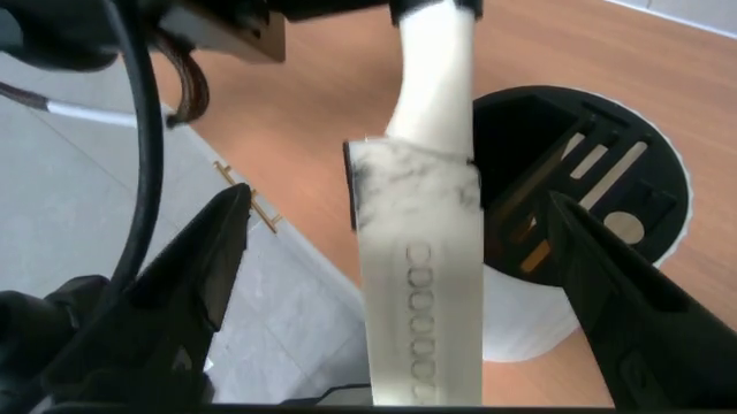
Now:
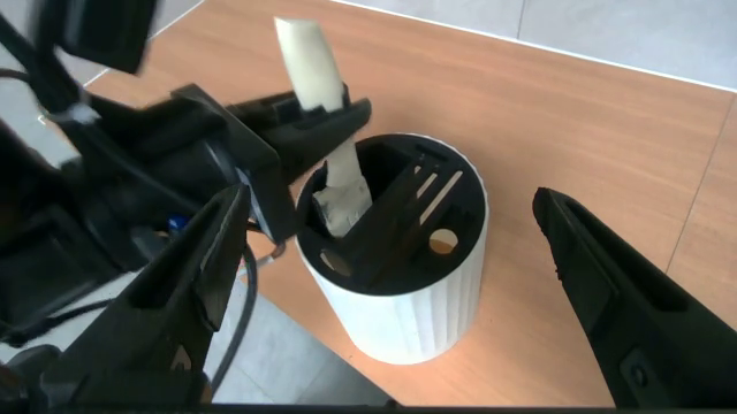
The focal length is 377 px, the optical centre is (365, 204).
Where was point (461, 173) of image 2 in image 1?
[645, 145]
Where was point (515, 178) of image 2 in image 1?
hidden
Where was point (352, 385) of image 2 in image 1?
hidden
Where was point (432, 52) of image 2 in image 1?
[538, 16]
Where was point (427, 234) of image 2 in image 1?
[601, 214]
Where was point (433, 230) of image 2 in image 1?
[609, 211]
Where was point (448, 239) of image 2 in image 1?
[631, 228]
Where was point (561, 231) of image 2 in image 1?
on the gripper
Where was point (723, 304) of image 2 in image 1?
out of view
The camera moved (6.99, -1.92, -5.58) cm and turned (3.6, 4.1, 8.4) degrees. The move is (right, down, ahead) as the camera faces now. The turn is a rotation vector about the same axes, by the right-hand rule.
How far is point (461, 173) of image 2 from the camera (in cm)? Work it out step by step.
Same point in image 1: (645, 145)
Lens distortion: small
Corrected for the turn = (645, 145) rotated by (-3.6, -4.1, -8.4) degrees = (594, 135)
Parallax in x = 594 - 461 = 133 px
Pixels from centre = 594 - 365 = 229 px
Depth = (focal length * move right - pixels from centre * move ahead) / parallax = (377 * 6.99 - 229 * (-5.58)) / 133 = (2635.23 - (-1277.82)) / 133 = 3913.05 / 133 = 29.4 cm
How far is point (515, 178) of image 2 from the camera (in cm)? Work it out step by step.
Same point in image 1: hidden, so can't triangulate
Depth by eye ~ 51.2 cm
